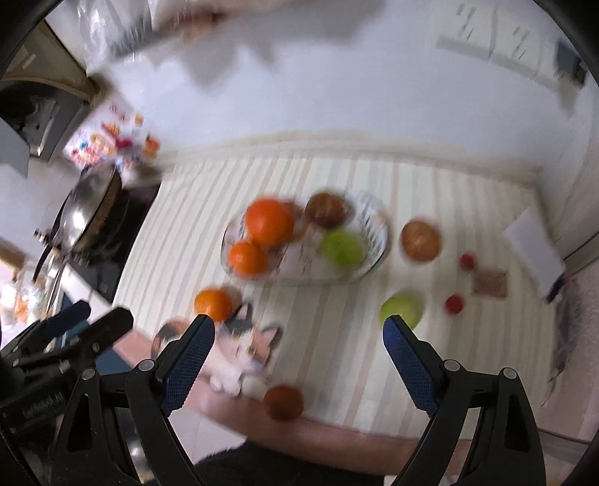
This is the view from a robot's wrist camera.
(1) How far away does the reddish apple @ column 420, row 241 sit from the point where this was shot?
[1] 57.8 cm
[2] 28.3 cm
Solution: 2
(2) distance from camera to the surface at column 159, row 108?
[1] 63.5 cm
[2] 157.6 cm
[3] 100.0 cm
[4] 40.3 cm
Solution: 4
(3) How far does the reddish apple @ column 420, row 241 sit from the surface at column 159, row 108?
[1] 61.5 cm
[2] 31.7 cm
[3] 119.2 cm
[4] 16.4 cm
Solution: 1
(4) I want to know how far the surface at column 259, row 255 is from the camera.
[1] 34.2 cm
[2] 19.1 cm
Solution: 1
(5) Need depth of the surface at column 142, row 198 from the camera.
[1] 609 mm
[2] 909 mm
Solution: 1
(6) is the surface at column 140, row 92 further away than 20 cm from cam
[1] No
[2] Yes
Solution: 2
